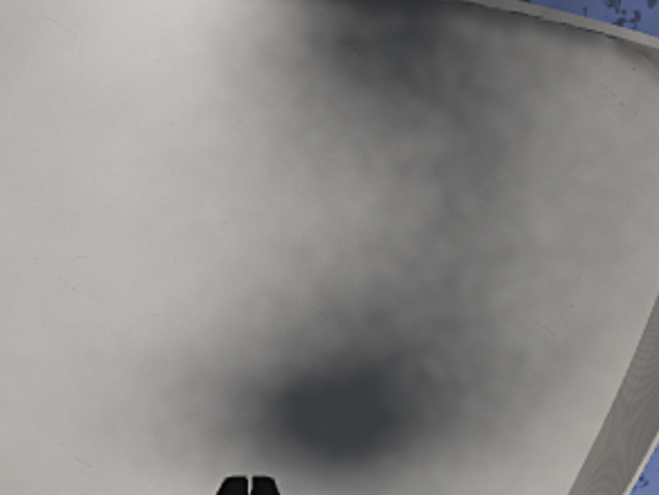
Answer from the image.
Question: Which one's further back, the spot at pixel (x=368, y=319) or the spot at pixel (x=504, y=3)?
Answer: spot at pixel (x=368, y=319)

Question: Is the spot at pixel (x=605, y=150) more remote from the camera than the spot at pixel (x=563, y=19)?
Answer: Yes

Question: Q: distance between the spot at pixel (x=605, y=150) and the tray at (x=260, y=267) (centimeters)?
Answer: 9.3

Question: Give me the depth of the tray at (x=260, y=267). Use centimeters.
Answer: 15.5

